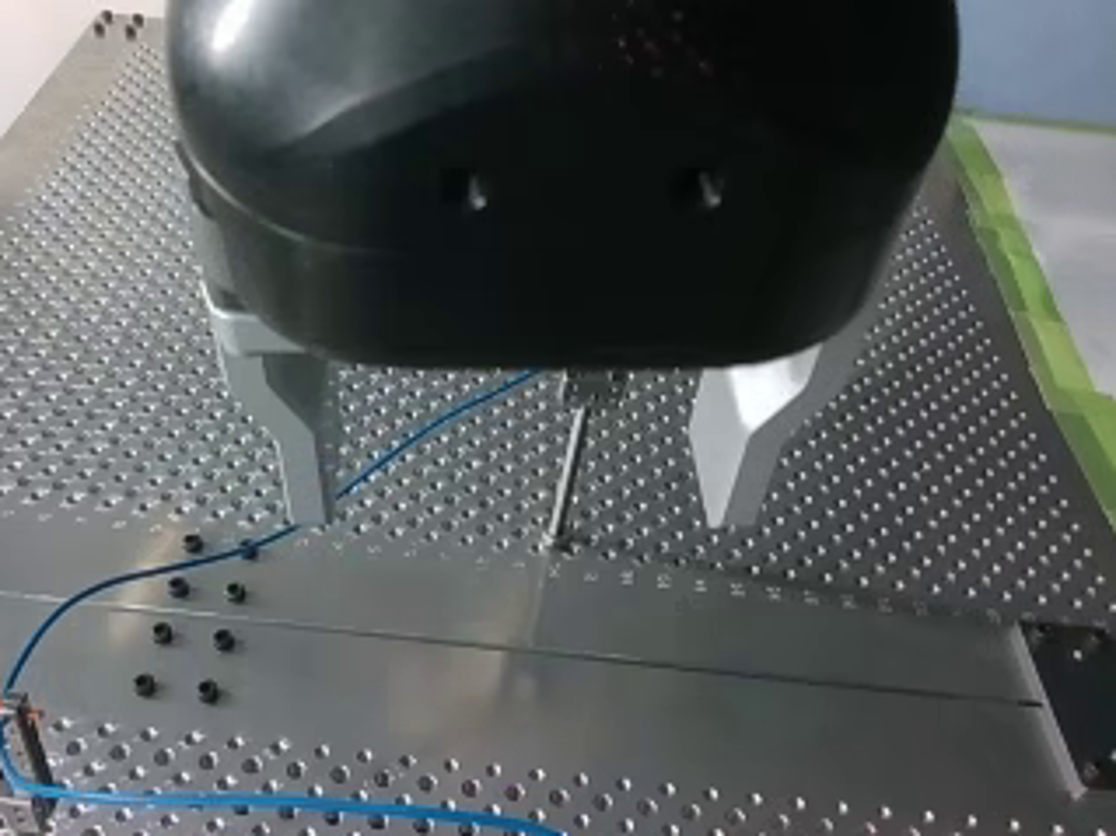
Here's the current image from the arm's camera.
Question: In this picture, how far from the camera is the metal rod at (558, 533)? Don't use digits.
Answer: Twenty-three inches

